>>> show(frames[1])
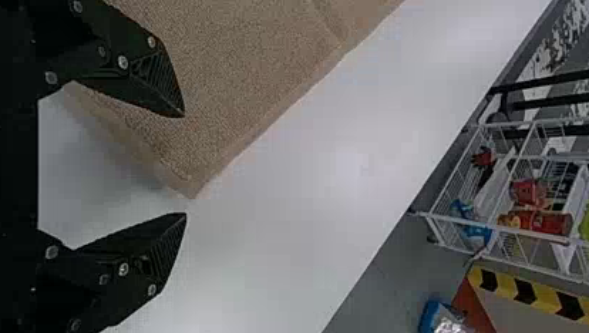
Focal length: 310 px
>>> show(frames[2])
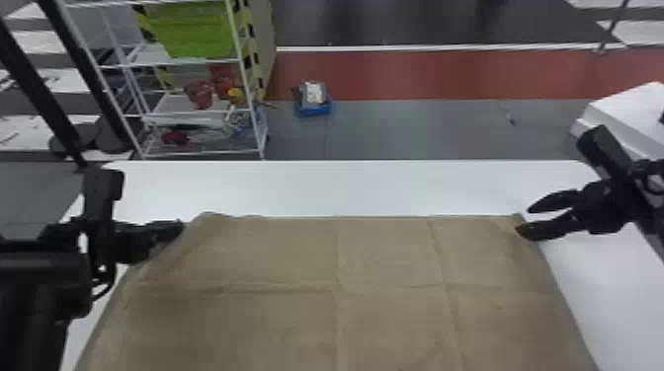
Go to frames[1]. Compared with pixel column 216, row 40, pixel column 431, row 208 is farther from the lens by one hundred forty-six centimetres.
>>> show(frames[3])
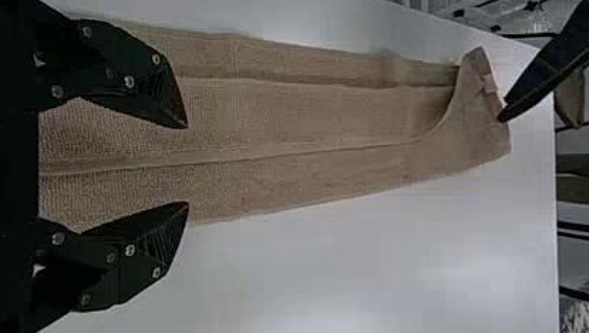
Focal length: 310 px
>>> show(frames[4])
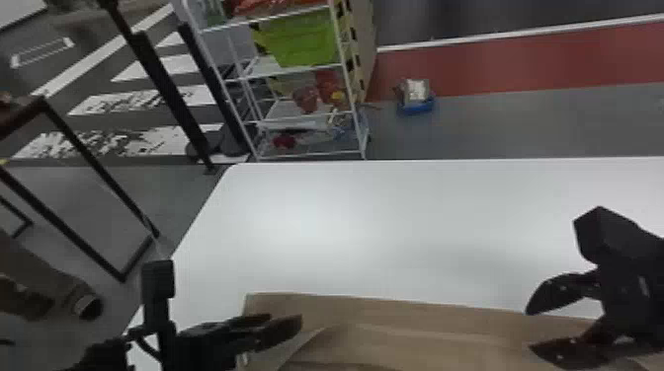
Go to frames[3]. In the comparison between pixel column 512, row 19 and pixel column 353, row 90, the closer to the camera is pixel column 353, row 90.
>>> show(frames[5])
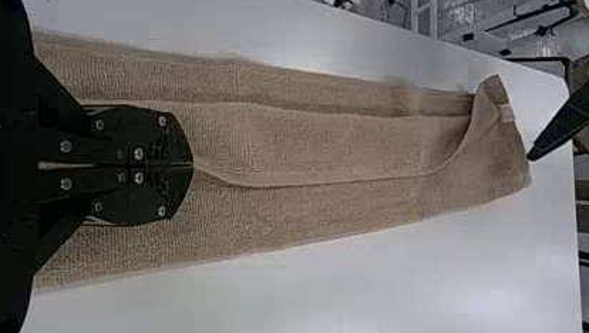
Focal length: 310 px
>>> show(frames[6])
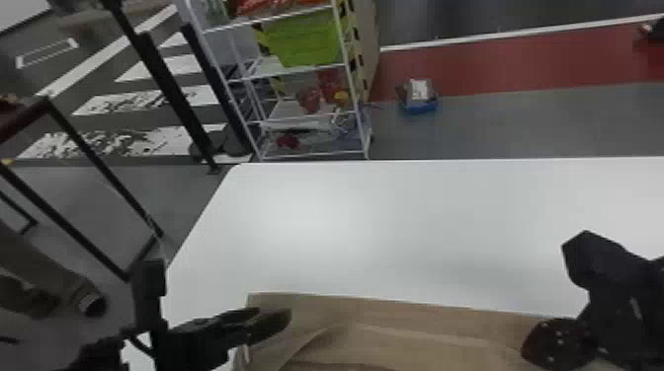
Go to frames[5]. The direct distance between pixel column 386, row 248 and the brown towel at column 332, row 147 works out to thirteen centimetres.
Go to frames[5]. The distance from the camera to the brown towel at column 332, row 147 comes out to twenty-eight centimetres.
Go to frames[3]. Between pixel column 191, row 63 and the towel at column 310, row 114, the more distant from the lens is the towel at column 310, row 114.
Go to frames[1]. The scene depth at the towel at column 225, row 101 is twenty-three centimetres.
